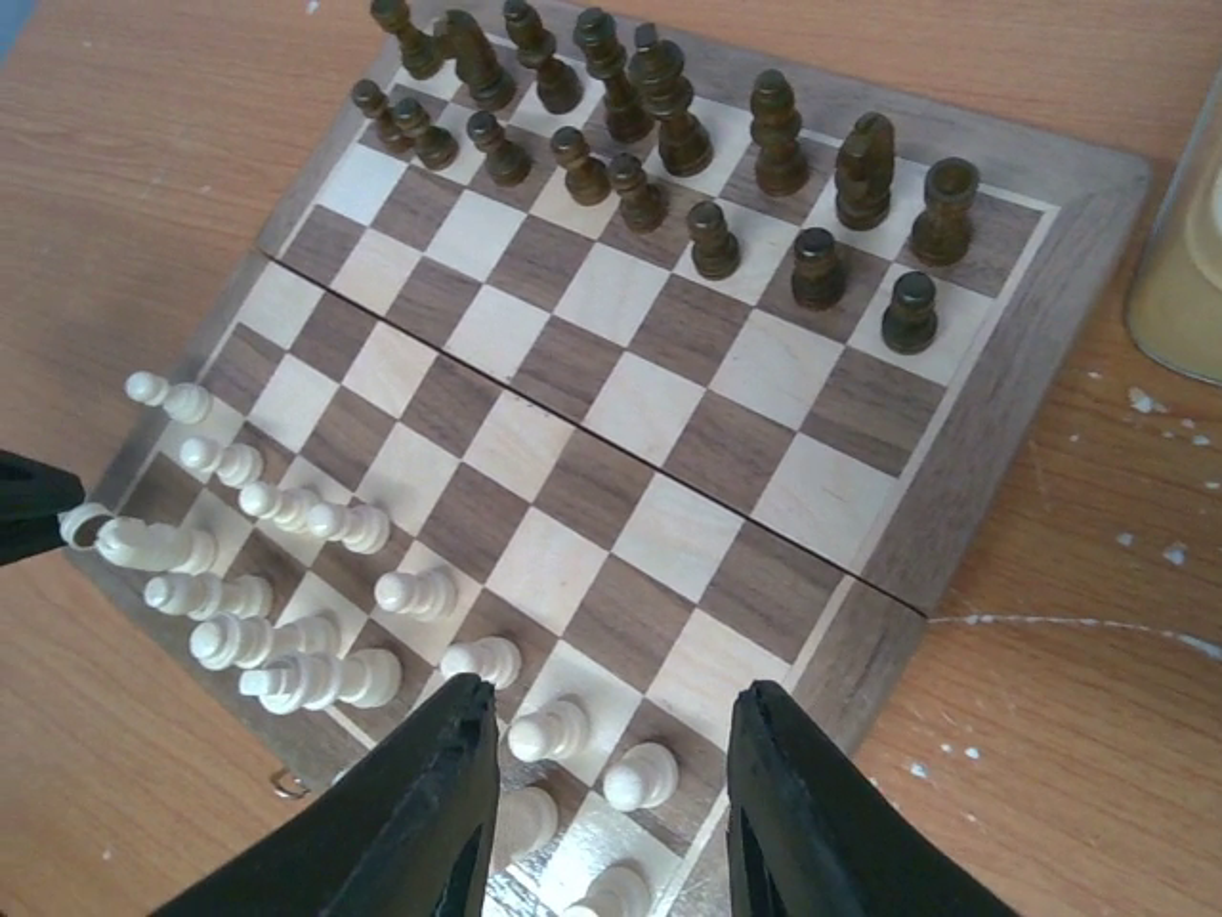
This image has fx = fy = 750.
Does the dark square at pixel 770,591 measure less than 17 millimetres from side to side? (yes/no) no
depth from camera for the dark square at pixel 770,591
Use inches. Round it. The dark square at pixel 770,591 appears at a camera distance of 8 inches.
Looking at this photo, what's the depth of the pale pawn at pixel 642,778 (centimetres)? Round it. Seen from the camera, the pale pawn at pixel 642,778 lies at a depth of 18 centimetres.
